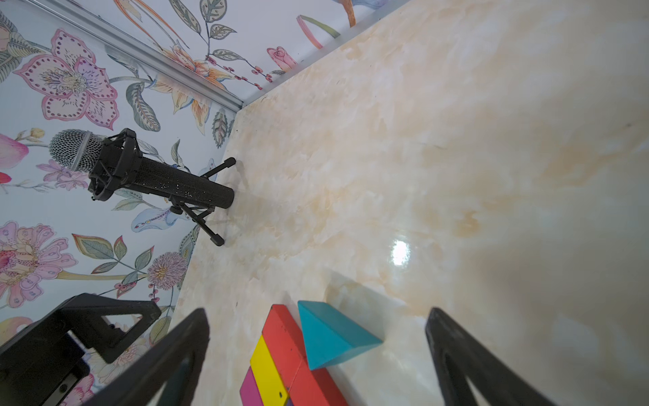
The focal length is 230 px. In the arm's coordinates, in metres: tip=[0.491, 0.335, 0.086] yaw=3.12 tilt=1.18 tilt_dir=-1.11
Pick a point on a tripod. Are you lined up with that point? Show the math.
Tripod: pixel (141, 173)
Spot straight below the gripper: (405, 326)
Gap right in the picture ≈ -0.284 m
Gap up in the picture ≈ 0.174 m
Picture right, in the arm's axes = (cos(yaw), sin(yaw)) = (cos(3.12), sin(3.12)) = (-1.000, 0.022)
Picture up, in the arm's axes = (-sin(yaw), cos(yaw)) = (-0.022, -1.000)
Move = gap right × picture right + gap up × picture up = -0.284 × (-1.000, 0.022) + 0.174 × (-0.022, -1.000) = (0.280, -0.180) m
Target = tip + move = (0.491, 0.335) + (0.280, -0.180) = (0.771, 0.155) m
Distance to move = √(0.280² + (-0.180)²) = 0.333 m
Lined up (within 0.02 m)? 0.333 ≥ 0.02, so no
